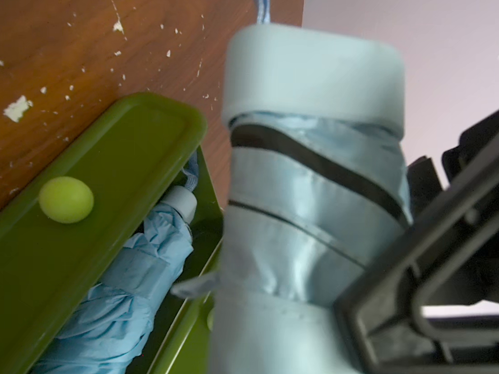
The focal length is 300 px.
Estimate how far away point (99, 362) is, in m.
0.222
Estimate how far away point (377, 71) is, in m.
0.070
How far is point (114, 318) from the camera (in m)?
0.230
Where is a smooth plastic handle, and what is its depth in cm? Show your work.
Location: (314, 70)
Edges: (224, 70), (405, 88)
Size in the image = √((405 - 224)² + (88 - 70)²) = 182 px
Actual size ≈ 4.3 cm
Depth = focal length · actual size / size in the image = 300 · 4.3 / 182 = 7.1 cm
